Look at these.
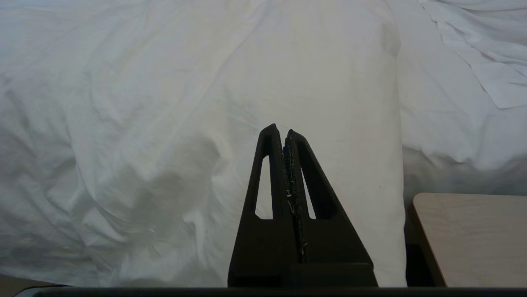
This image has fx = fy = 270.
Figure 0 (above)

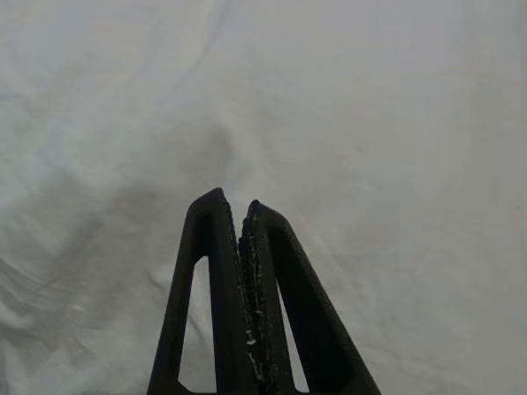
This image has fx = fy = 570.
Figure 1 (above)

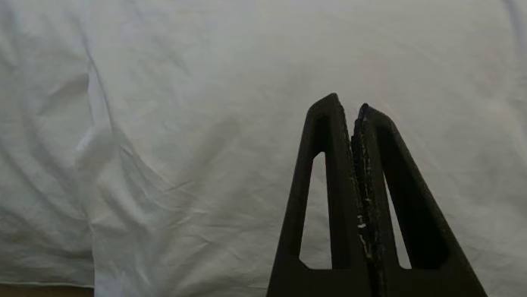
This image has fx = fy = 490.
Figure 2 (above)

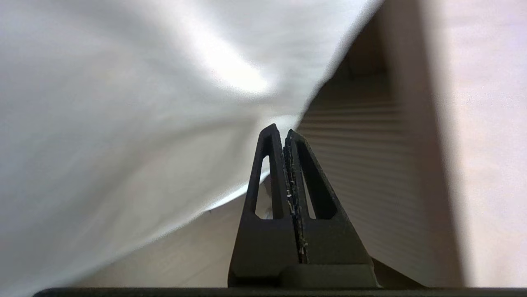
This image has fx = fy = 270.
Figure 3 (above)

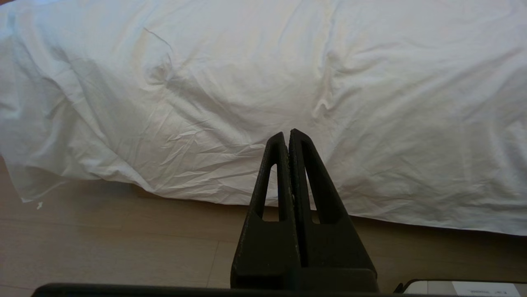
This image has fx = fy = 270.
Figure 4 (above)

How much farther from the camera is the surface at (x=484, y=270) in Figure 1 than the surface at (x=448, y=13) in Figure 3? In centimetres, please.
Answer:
20.4
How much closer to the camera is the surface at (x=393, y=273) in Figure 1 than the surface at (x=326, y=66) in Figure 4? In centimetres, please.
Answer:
14.3
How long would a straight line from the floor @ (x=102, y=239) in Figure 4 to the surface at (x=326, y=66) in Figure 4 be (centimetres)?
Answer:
85.4
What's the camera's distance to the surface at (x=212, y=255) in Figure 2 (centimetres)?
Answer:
41.1
